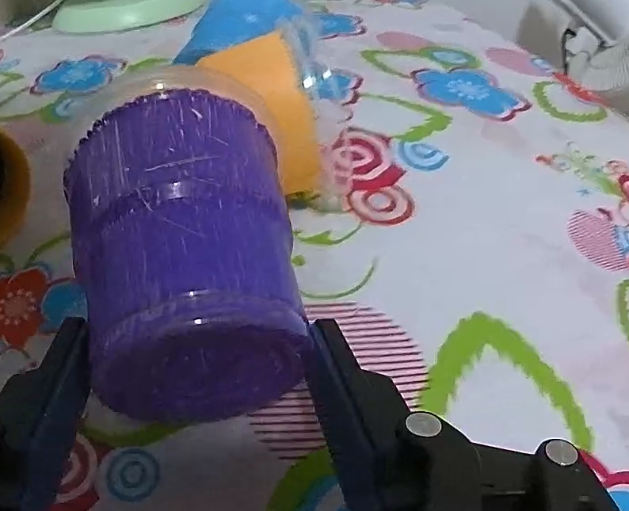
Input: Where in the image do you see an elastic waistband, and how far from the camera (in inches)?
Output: no elastic waistband in this image
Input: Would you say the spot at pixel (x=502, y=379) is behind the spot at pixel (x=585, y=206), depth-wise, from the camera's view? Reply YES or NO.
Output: NO
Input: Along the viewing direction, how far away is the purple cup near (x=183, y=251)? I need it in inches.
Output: 3.9 inches
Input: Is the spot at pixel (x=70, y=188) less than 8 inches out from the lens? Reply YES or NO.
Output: YES
